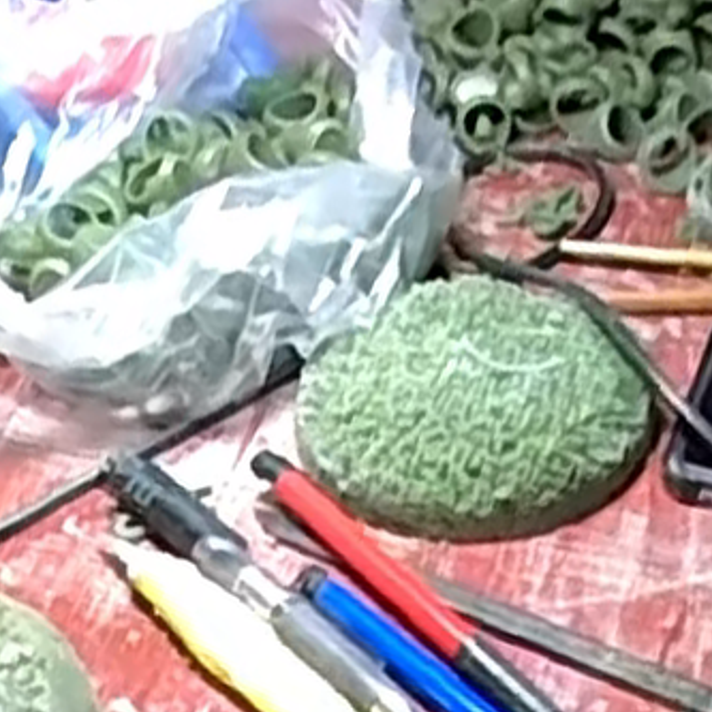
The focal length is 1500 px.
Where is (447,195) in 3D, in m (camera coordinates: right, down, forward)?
(0.033, -0.057, 0.537)

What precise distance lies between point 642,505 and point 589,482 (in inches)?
0.71

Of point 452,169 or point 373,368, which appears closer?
point 373,368

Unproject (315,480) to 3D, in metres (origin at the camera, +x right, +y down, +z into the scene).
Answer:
(-0.012, 0.037, 0.448)

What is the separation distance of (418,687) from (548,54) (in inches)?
12.98

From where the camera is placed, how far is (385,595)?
40.7 cm

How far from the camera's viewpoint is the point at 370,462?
0.432 metres

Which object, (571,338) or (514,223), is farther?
(514,223)

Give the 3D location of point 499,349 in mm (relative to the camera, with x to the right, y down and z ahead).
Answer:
(44, -2, 462)

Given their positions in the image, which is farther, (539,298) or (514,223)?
(514,223)

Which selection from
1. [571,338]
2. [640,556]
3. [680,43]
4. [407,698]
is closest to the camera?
[407,698]

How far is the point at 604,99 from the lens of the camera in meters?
0.603

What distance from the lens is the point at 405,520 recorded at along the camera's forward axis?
430 mm

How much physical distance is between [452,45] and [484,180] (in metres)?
0.086

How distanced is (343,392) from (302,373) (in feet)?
0.067

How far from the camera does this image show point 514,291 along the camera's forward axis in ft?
1.615

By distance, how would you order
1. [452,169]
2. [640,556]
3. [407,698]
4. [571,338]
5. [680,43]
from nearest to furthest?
[407,698] < [640,556] < [571,338] < [452,169] < [680,43]

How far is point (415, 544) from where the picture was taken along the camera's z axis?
42.9cm

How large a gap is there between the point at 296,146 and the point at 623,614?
213 mm

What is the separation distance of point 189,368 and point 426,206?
99mm

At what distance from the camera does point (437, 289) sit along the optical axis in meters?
0.493

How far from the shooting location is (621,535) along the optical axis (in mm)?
426

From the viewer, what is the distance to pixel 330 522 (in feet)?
1.399
